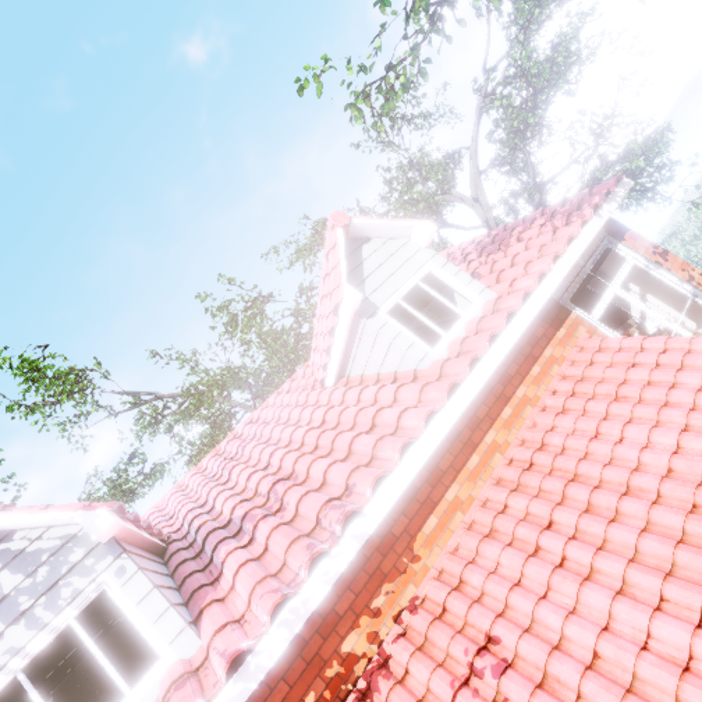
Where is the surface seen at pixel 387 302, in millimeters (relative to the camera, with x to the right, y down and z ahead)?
(570, -751, 6822)

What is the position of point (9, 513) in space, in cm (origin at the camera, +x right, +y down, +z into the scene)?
(-339, 160, 449)

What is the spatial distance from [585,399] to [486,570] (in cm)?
262

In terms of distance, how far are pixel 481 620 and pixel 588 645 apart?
93 cm

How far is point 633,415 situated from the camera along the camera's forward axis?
17.7 feet

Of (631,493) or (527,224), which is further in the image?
(527,224)

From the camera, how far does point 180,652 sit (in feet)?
14.6

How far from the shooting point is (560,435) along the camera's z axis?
223 inches

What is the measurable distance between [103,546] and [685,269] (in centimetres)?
1001

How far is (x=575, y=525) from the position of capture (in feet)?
15.3

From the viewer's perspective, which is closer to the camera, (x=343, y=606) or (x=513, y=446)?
(x=343, y=606)

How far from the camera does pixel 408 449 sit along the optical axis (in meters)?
5.14

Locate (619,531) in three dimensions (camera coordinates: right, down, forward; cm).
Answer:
(257, 172, 437)

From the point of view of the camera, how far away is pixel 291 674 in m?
4.49

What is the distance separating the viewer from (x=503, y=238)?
9657mm

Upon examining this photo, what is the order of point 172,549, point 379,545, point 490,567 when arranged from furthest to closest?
point 172,549
point 379,545
point 490,567

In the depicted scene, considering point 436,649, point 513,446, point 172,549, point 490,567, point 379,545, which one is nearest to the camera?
point 436,649

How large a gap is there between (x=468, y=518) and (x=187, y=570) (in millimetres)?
3594

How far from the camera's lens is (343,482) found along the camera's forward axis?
5226 millimetres

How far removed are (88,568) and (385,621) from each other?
3.11 meters

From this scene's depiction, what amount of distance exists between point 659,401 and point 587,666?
311 cm

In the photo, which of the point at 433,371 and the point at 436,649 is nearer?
the point at 436,649

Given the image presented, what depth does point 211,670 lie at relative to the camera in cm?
410
